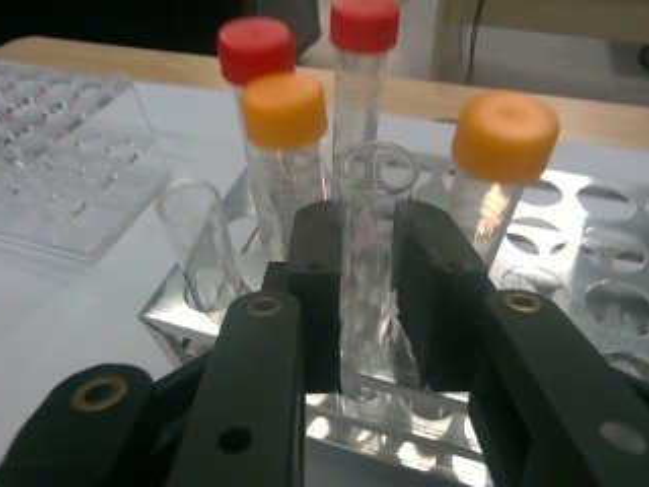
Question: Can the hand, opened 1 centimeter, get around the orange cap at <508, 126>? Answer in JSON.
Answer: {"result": false}

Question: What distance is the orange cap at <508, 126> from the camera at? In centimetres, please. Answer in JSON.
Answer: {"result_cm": 9.3}

